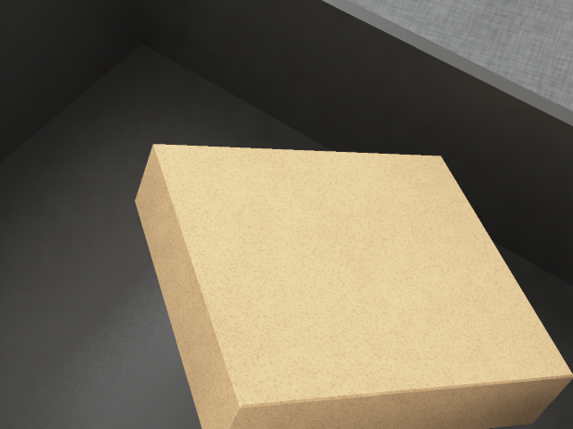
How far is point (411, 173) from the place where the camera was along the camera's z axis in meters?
0.468

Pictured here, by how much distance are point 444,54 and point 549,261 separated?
14.1 cm

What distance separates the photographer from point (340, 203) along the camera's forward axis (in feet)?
1.421

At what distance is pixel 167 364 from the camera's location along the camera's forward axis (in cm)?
51.4

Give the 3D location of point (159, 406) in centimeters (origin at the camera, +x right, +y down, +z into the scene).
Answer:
(-6.7, 10.2, 49.9)

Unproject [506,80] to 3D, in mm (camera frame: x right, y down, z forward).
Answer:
(112, -68, 483)

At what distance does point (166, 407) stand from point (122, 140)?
0.189 meters

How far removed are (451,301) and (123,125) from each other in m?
0.287

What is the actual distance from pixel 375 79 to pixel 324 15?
0.046 m

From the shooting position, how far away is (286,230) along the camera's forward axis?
1.336 feet

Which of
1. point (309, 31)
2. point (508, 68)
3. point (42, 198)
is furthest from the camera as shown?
point (508, 68)

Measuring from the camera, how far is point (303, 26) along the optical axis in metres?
0.540

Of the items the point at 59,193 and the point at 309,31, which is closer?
the point at 309,31

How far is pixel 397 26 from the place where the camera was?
0.505 m

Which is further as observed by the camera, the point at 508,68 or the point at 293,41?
the point at 508,68

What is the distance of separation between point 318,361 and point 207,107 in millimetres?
301

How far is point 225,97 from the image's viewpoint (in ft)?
2.068

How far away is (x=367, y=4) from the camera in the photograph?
692mm

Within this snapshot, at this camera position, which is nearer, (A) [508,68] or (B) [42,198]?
(B) [42,198]

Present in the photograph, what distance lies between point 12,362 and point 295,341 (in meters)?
0.216

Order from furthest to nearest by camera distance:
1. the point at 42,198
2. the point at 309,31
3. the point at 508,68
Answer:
1. the point at 508,68
2. the point at 42,198
3. the point at 309,31

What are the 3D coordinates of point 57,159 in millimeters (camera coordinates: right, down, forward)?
(-144, -35, 596)

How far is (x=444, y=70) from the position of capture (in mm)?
494
